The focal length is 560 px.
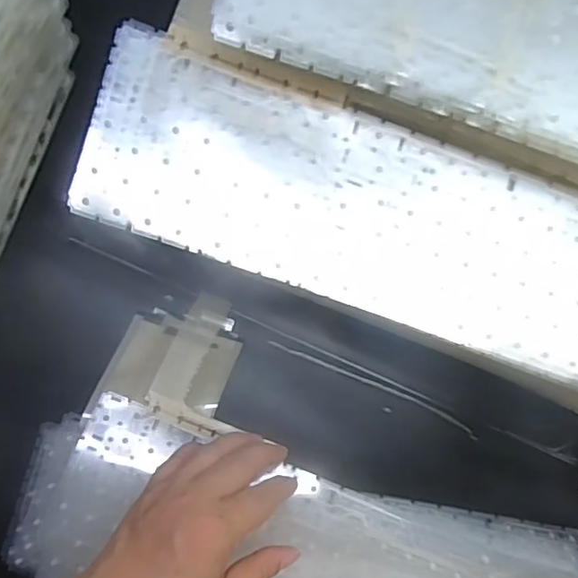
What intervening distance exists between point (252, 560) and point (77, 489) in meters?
0.14

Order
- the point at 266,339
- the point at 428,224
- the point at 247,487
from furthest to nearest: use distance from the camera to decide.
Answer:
1. the point at 266,339
2. the point at 428,224
3. the point at 247,487

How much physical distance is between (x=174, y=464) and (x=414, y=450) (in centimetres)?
22.4

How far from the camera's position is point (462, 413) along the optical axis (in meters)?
0.48

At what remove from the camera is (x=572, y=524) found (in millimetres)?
472

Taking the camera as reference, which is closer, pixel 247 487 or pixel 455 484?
pixel 247 487

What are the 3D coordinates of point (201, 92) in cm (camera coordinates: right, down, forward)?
(-5.1, -11.1, 35.0)

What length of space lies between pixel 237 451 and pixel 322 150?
7.54 inches

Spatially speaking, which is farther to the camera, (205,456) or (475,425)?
(475,425)

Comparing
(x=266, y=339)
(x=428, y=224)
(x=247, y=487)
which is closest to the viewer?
(x=247, y=487)

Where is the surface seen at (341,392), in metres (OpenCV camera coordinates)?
(0.045, 0.089, 0.469)

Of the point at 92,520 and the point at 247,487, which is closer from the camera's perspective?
the point at 247,487

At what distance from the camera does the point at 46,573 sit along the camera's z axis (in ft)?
1.19

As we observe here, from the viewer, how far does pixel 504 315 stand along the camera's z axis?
0.35m

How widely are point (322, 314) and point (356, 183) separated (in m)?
0.16

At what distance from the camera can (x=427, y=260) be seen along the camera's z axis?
1.154 ft

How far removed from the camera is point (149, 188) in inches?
13.58

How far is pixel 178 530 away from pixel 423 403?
0.26m

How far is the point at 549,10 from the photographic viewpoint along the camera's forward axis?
314 mm

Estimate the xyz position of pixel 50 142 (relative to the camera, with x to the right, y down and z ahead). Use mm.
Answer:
(-192, -114, 482)

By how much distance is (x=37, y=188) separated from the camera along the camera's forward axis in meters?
0.48

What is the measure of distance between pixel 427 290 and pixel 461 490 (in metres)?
0.23

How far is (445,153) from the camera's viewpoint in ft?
1.17
